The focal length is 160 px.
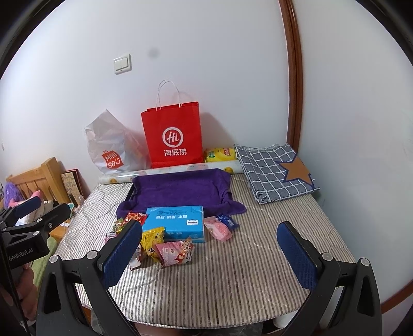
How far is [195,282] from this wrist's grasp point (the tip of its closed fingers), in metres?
0.245

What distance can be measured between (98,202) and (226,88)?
728 mm

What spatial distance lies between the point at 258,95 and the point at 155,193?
61.7cm

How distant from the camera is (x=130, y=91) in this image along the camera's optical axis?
1.935ft

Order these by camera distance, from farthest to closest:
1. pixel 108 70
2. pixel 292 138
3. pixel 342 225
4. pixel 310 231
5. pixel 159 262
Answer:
1. pixel 292 138
2. pixel 108 70
3. pixel 342 225
4. pixel 310 231
5. pixel 159 262

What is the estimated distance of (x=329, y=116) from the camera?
448 millimetres

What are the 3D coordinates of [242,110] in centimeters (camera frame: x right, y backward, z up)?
(14.9, -68.4, 30.4)

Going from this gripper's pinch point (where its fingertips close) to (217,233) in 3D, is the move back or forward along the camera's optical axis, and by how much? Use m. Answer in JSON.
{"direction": "forward", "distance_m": 0.231}

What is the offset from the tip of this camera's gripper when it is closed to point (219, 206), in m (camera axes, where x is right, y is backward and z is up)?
(0.027, -0.308, -0.048)

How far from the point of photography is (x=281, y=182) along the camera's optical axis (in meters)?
0.527

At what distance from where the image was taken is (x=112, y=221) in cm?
43.6

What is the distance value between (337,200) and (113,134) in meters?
0.904

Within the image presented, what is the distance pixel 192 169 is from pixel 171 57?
19.80 inches

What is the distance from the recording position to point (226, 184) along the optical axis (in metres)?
0.556

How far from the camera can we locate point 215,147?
76.8 centimetres

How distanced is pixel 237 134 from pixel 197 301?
27.27 inches

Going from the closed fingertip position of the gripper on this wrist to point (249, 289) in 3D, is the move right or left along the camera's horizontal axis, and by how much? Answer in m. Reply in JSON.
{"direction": "right", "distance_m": 0.082}

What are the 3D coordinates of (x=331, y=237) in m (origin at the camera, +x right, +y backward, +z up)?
(0.347, -0.331, -0.174)

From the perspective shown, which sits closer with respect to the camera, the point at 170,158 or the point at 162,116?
the point at 162,116

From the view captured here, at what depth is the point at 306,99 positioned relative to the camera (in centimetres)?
57.3

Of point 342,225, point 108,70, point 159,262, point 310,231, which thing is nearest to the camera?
point 159,262

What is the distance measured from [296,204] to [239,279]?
30.9cm

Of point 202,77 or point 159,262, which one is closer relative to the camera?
point 159,262

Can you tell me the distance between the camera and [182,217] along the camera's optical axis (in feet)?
1.219

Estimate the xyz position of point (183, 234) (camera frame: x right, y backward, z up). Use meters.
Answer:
(-0.061, -0.349, -0.135)

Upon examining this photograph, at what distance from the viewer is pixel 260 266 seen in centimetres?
30.4

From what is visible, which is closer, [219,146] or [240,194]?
[240,194]
